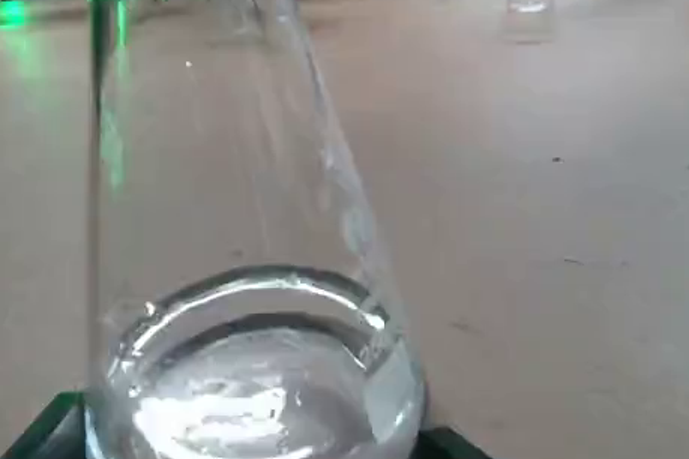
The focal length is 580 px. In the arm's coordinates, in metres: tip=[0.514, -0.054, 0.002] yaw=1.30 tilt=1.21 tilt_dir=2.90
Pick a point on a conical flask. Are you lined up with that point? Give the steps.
Conical flask: at (248, 329)
Spot straight below the gripper: (270, 399)
Error right in the picture ~ -0.006 m
Error up in the picture ~ 0.019 m
Picture right, in the arm's axes = (cos(yaw), sin(yaw)) = (cos(1.30), sin(1.30)) = (0.267, 0.964)
Picture up, in the arm's axes = (-sin(yaw), cos(yaw)) = (-0.964, 0.267)
Move = error right * picture right + error up * picture up = -0.006 * (0.267, 0.964) + 0.019 * (-0.964, 0.267) = (-0.020, -0.001) m
New position = tip + move = (0.514, -0.054) + (-0.020, -0.001) = (0.494, -0.055) m
Length of the move = sqrt((-0.020)**2 + (-0.001)**2) = 0.02002 m
Lined up (within 0.02 m)? 0.02002 >= 0.02, so no
